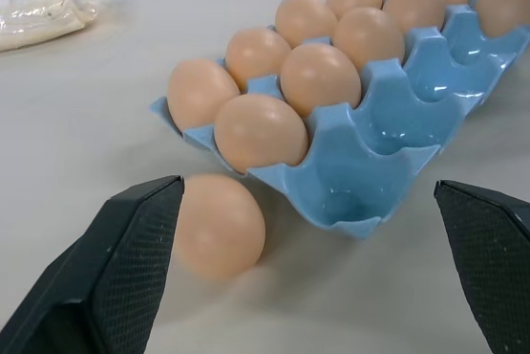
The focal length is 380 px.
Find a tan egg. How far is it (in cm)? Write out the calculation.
Pixel: (318, 77)
Opposite edges: (281, 84), (356, 71)
Apparent size = √((356 - 281)² + (84 - 71)²) = 76 px
Real size ≈ 3.8 cm
Distance = focal length × real size / apparent size = 380 × 3.8 / 76 = 19.0 cm
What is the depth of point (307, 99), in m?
0.18
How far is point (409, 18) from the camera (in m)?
0.23
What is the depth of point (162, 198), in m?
0.09
